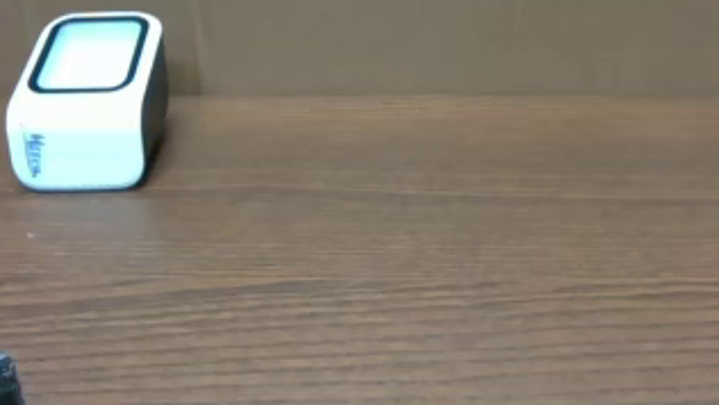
**Which is farther from the spot the photo was taken from, the surface at (701,55) or the surface at (301,303)? Answer in a sentence.**
Of the surface at (701,55) and the surface at (301,303), the one sitting further away is the surface at (701,55).

**Which is farther from the spot the photo was taken from, the surface at (178,369) or the surface at (444,124)? Answer in a sentence.**
Of the surface at (178,369) and the surface at (444,124), the one sitting further away is the surface at (444,124).

**Which is farther from the spot the photo was taken from, the surface at (633,89) or the surface at (558,171)? Answer in a sentence.**
Of the surface at (633,89) and the surface at (558,171), the one sitting further away is the surface at (633,89).

**So how far away from us is the surface at (394,317) in this picture, in meters? Answer in a sentence.**
The distance between the lens and the surface at (394,317) is 0.39 meters.

**Determine the distance from the surface at (701,55) to the surface at (633,89). In meters, please. Answer in a sentence.**
The surface at (701,55) and the surface at (633,89) sit about 0.06 meters from each other.

